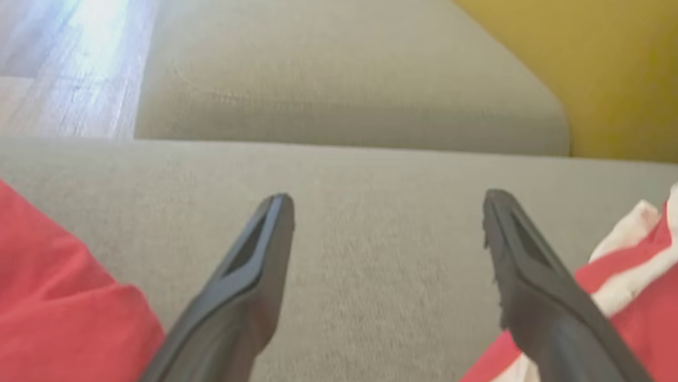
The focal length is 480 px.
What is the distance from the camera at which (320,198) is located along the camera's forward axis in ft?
1.086

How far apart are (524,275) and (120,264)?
0.755 feet

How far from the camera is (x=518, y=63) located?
0.751 meters

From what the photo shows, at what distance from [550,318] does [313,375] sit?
16.7 cm

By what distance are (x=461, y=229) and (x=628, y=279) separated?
0.105m

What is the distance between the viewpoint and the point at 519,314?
81 millimetres

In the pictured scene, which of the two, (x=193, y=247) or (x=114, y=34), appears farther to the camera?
(x=114, y=34)

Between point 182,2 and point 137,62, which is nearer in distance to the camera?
point 182,2

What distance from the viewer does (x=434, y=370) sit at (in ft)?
0.762

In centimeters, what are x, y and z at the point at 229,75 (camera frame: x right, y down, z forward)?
(-11.8, -12.5, 52.9)

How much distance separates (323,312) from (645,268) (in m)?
0.193

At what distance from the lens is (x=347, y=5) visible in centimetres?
72.3

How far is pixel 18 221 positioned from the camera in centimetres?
22.1

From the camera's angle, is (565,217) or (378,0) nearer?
(565,217)

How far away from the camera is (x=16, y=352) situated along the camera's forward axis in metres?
0.173

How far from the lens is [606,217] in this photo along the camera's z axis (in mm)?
367

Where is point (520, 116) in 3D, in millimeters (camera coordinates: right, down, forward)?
(244, -99, 622)

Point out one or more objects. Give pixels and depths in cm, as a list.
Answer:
- beige seat [306,37]: 59.8 cm
